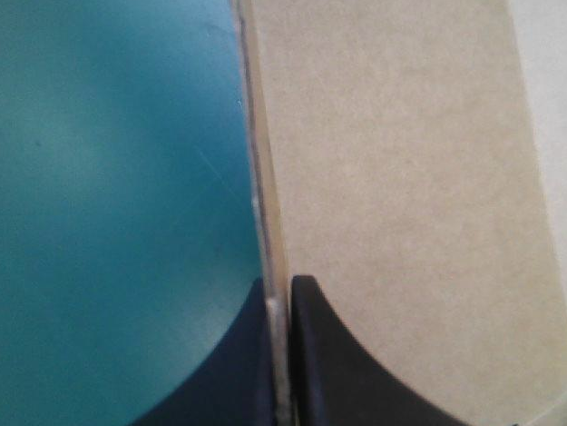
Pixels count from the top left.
The spot at (350, 371) sits 7.5cm from the camera.
The image puts the spot at (175, 13) at a depth of 27.7cm.
The actual distance between the spot at (134, 248) and the spot at (131, 207) is close to 2.7cm.
Relative to the camera, the spot at (134, 248) sits at a depth of 29.5cm.
Looking through the camera, the spot at (13, 232) is about 30.3cm away.
